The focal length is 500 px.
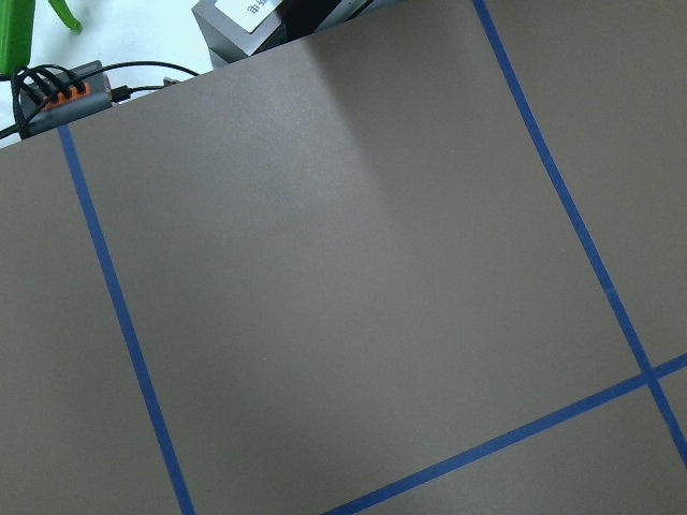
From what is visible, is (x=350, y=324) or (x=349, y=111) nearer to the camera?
(x=350, y=324)

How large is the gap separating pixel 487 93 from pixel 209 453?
40.3 centimetres

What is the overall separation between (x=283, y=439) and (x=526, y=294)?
0.797 feet

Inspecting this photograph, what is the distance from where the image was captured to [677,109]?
1.517 ft

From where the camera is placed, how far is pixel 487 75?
46.4 cm

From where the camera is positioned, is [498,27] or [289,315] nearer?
[289,315]

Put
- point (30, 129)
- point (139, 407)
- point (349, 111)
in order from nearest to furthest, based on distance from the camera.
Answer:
1. point (139, 407)
2. point (349, 111)
3. point (30, 129)

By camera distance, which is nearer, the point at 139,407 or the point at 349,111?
the point at 139,407

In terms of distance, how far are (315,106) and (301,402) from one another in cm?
26.5

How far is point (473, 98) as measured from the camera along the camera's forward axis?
0.461m

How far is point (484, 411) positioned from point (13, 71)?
543mm

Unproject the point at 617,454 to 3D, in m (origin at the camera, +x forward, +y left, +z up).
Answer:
(0.417, -0.231, -0.168)

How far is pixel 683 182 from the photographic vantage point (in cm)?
45.2

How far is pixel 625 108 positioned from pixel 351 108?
10.08 inches

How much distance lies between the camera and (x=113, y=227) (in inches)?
17.21

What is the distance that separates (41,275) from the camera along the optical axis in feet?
1.410

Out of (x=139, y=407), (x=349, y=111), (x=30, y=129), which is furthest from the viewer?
(x=30, y=129)

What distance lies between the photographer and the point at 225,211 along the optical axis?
441 millimetres

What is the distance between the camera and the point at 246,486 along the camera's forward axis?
408mm

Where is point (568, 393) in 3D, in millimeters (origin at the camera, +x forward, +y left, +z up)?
(423, -192, -118)

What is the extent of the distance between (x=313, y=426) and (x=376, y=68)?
1.074ft

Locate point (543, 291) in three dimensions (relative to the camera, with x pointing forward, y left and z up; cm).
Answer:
(43.6, -17.6, -3.1)

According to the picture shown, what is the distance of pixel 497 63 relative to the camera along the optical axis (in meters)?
0.466
